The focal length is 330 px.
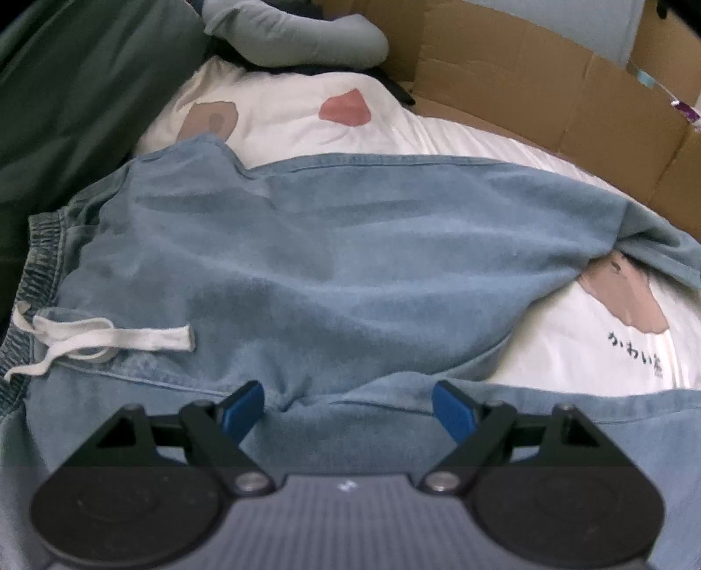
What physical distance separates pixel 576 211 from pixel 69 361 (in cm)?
51.5

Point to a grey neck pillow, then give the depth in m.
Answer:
(298, 34), 0.317 m

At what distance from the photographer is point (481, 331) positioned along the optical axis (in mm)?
223

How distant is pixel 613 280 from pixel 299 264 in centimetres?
34.1

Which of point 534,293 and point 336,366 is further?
point 534,293

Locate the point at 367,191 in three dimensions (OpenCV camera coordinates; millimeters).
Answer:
(24, -100, 299)

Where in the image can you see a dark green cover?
[74, 88]

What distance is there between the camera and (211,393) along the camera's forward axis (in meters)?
0.178

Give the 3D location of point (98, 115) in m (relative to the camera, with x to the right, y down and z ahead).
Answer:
(-0.282, -0.208, 0.250)

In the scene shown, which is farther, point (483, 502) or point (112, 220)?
point (112, 220)

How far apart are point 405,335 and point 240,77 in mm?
409

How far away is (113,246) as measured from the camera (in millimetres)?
245

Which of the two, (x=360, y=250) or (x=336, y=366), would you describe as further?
(x=360, y=250)

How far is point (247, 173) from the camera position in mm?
303

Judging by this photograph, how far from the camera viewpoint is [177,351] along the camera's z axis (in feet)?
0.625

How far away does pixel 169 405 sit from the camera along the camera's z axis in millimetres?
174

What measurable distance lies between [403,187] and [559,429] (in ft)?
0.911

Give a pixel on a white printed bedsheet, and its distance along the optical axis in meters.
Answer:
(591, 346), 0.225 meters

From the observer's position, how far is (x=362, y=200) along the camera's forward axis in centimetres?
29.3

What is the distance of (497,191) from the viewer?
31.7 centimetres
